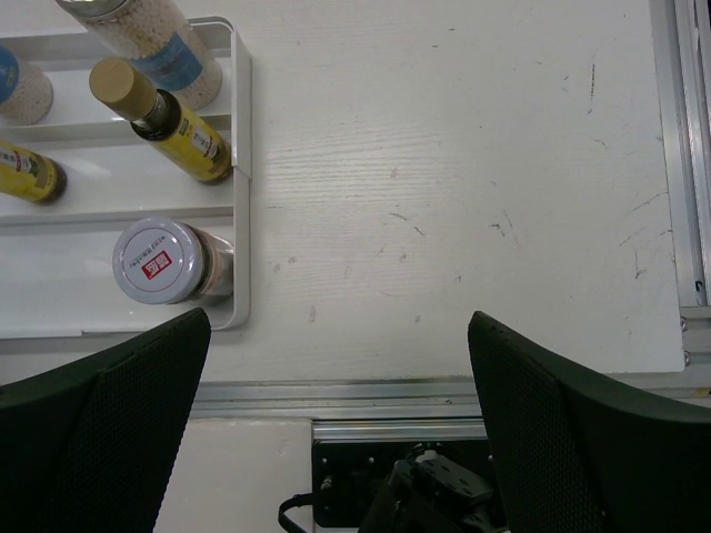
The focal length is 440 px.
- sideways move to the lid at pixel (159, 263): left by 12.8 centimetres
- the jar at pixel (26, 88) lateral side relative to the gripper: left
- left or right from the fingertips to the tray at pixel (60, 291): left
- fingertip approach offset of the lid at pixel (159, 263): 10.9 centimetres
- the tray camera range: 39.9 centimetres
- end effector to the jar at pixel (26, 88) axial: 28.6 centimetres
